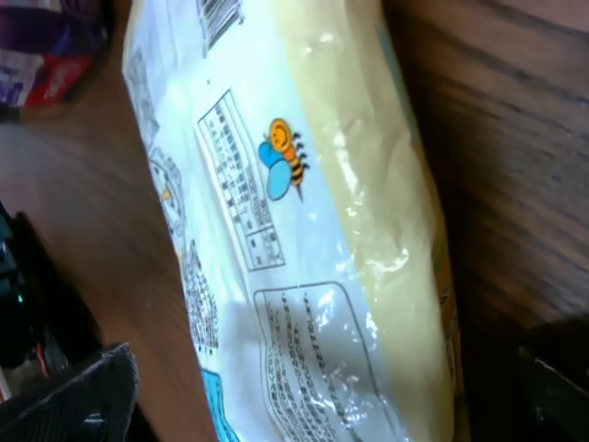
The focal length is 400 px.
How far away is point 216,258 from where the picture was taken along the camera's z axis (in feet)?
0.377

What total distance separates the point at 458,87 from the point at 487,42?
11 millimetres

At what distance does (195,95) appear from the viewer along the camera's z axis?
0.103 m

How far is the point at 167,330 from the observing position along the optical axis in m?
0.249

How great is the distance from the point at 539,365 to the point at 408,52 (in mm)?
78

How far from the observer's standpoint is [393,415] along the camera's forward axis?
0.252 feet

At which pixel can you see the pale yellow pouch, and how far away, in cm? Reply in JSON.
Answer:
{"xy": [314, 221], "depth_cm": 7.9}

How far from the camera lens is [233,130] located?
3.64 inches

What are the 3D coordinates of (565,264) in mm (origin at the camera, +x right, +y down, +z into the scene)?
(58, 9, 81)

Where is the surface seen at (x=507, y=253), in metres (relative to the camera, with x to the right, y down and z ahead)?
(0.050, 0.008, 0.090)

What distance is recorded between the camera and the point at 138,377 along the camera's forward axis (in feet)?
1.028

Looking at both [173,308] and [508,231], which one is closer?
[508,231]

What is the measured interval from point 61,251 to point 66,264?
0.014m

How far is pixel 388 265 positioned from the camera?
72mm

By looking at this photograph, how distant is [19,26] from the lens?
0.189 m

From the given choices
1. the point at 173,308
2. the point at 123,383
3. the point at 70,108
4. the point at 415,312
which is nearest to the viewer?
the point at 415,312

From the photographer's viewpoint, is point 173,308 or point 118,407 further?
point 173,308

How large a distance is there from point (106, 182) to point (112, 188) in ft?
0.034
